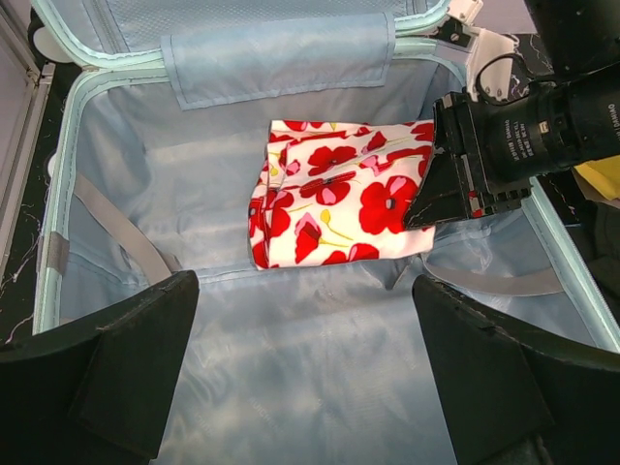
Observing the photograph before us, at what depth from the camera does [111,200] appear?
0.40 meters

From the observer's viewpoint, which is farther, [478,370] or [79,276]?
[79,276]

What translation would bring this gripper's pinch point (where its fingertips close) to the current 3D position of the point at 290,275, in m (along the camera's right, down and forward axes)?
(-0.021, 0.022, 0.249)

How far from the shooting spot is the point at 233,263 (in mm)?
405

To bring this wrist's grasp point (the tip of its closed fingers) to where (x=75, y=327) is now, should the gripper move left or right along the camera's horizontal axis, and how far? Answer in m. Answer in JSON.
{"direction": "left", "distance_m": 0.053}

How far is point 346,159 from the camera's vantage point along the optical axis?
44.8 cm

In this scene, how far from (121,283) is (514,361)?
1.240 feet

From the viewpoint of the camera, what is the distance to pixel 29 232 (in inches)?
16.37

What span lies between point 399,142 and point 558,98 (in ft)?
0.59

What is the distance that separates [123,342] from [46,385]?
0.087 feet

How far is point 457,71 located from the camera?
1.340ft

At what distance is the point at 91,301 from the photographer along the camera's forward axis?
0.32 meters

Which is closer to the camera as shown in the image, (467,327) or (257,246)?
(467,327)

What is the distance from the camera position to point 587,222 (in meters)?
0.41

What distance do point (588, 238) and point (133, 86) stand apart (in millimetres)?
506

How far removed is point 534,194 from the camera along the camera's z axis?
338 mm

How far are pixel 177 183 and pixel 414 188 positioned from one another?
272 mm

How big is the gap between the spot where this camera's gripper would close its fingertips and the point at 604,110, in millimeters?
210

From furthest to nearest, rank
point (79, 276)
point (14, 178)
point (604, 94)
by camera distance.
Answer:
point (14, 178), point (79, 276), point (604, 94)

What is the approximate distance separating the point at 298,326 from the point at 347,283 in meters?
0.07

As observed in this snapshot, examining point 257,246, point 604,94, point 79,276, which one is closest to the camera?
point 604,94

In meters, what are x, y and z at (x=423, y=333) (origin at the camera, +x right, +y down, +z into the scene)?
(0.042, 0.037, 0.142)

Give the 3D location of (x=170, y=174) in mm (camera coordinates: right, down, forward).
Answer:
(-172, -74, 457)

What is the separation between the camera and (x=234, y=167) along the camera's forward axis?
46.0 centimetres

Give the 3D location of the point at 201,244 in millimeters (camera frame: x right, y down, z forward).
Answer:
(-119, 9, 407)

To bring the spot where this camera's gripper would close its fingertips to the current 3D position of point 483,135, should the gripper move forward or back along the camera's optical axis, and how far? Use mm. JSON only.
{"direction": "forward", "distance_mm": 134}

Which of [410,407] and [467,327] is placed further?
[410,407]
